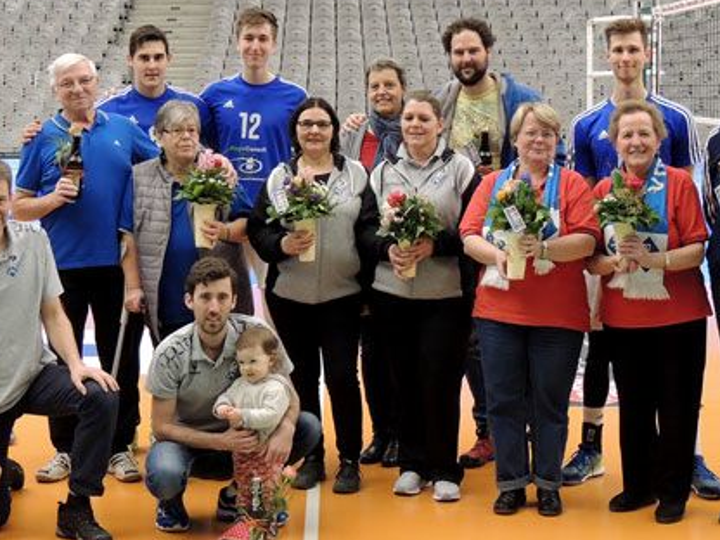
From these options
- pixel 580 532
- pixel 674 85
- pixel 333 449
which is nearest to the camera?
pixel 580 532

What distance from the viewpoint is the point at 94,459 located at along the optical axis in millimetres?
4915

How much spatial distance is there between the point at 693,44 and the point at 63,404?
56.5ft

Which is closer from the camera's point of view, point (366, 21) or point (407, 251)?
point (407, 251)

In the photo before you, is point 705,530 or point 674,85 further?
point 674,85

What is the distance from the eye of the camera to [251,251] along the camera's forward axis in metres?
6.07

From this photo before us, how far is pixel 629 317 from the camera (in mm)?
5209

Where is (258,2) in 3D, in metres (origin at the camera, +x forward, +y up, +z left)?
(22.51, 4.56, 1.73)

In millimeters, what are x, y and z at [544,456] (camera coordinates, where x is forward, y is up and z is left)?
(5339, -745, -737)

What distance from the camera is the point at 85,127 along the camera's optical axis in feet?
18.8

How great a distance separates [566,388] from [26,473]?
247 cm

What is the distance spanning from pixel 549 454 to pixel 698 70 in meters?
15.4

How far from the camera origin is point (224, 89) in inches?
246

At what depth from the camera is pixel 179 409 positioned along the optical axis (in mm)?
5176

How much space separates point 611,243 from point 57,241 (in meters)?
2.36

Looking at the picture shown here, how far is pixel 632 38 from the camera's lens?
18.2ft

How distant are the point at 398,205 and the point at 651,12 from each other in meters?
7.66

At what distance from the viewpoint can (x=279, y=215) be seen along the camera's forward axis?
538 centimetres

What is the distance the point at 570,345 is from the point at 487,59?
4.94 ft

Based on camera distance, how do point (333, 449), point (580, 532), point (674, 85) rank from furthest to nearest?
1. point (674, 85)
2. point (333, 449)
3. point (580, 532)

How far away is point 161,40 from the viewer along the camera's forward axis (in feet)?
20.1

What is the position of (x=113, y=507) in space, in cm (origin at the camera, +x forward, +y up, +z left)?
(542, -98, 102)

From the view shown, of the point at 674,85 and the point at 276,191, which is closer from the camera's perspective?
the point at 276,191
